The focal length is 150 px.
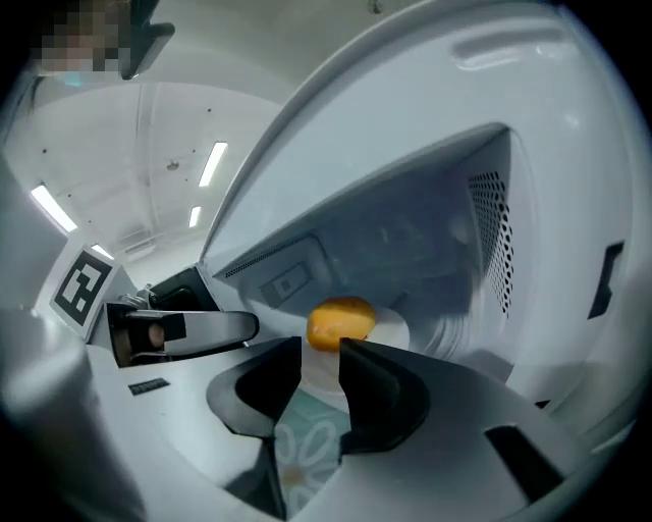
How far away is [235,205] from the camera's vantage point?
7.8 centimetres

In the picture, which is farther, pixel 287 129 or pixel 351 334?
pixel 351 334

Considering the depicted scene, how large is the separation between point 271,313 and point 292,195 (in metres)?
0.277

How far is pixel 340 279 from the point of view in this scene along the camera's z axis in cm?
40.2

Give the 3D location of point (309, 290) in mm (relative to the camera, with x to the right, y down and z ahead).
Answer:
(-37, 66, 359)

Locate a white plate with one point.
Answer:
(391, 331)

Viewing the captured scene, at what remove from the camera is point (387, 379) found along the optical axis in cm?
5.4

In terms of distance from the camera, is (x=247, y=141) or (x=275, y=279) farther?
(x=247, y=141)

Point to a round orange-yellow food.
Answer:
[342, 321]

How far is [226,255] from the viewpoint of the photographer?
0.128 m

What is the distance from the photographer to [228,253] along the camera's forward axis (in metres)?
0.122

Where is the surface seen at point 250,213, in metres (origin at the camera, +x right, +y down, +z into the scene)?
(-0.040, -0.026, 0.075)

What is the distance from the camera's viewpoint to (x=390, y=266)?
317 millimetres

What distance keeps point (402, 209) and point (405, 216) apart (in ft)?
0.047

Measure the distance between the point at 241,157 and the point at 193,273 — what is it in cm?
388.1

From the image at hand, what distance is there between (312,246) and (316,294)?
117 mm

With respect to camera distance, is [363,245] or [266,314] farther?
[363,245]

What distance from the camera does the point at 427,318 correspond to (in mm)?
179

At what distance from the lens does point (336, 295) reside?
1.251 feet
